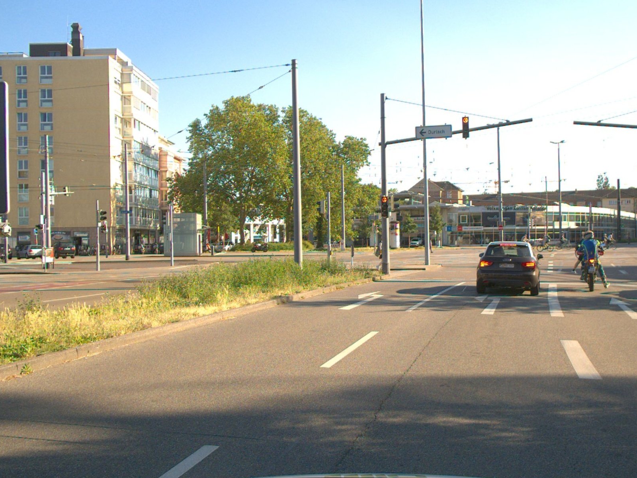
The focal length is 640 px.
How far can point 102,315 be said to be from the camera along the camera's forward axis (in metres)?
11.8

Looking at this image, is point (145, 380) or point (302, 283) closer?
point (145, 380)

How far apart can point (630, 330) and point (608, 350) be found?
7.06ft

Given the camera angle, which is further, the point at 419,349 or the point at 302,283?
the point at 302,283

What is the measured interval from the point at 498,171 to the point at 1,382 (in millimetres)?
70457

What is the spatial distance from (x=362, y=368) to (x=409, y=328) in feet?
11.1

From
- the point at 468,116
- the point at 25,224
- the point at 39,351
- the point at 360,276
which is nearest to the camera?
the point at 39,351

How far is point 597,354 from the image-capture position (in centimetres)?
843

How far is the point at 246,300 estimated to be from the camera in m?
14.2

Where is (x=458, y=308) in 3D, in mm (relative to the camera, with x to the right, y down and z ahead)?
(3066, 1434, 13934)

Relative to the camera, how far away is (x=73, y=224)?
78.6 meters

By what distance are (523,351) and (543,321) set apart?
10.3 feet

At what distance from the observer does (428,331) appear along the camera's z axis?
10.5m

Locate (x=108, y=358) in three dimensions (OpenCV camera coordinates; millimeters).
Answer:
(-2603, 1418, 8092)

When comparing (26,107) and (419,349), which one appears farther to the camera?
(26,107)

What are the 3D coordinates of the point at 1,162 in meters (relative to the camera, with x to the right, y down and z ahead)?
(-4.01, -0.93, 8.29)

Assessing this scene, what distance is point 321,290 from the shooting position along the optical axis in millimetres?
17238

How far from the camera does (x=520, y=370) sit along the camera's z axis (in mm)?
7421

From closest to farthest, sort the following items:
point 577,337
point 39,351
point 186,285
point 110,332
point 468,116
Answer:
point 39,351 < point 110,332 < point 577,337 < point 186,285 < point 468,116

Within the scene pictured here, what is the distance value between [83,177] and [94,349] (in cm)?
7519

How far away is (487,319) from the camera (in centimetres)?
1194

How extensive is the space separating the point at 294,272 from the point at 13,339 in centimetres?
1088

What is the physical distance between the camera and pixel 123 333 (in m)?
9.32
